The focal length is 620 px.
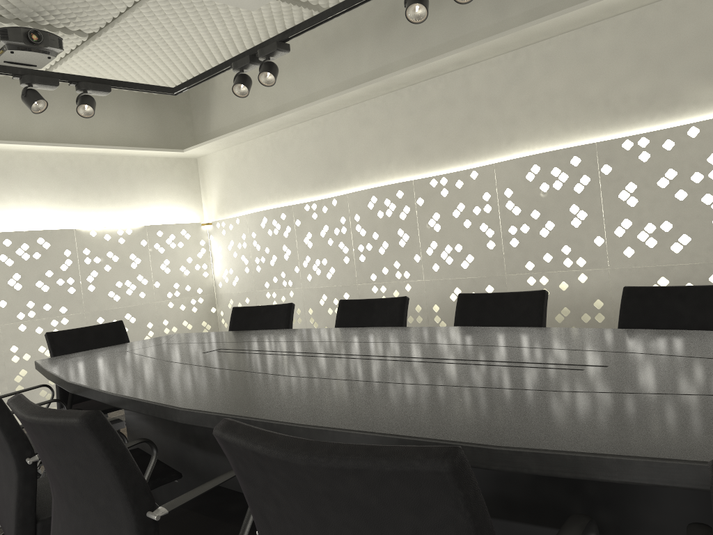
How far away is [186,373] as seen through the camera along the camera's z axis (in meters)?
2.01

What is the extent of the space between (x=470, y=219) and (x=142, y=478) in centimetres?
286

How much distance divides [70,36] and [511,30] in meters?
2.62

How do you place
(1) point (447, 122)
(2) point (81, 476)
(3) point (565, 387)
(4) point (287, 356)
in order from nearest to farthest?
1. (2) point (81, 476)
2. (3) point (565, 387)
3. (4) point (287, 356)
4. (1) point (447, 122)

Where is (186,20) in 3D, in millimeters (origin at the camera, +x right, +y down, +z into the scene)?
(-1022, -1488, 3722)

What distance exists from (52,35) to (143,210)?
82.3 inches

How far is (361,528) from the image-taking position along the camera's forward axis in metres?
0.78

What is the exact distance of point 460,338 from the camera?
6.88 ft

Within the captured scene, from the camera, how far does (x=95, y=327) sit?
3.36 metres

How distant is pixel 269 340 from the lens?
8.60 feet

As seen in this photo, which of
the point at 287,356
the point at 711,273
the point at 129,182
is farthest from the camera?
the point at 129,182

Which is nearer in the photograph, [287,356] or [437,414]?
[437,414]

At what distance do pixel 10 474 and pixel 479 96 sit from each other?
3052 mm

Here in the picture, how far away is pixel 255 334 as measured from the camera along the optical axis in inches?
114

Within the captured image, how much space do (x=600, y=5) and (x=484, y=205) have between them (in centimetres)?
120

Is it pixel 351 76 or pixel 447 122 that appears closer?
pixel 447 122

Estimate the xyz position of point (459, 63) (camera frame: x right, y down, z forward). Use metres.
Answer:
(0.61, -1.20, 3.62)

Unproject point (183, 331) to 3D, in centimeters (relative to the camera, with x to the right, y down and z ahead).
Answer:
(-151, 56, 537)

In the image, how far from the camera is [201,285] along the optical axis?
5545 mm

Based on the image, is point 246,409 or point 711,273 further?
point 711,273

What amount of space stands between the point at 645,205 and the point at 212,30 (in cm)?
278

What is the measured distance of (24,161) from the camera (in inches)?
183

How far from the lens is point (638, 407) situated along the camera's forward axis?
1092 millimetres
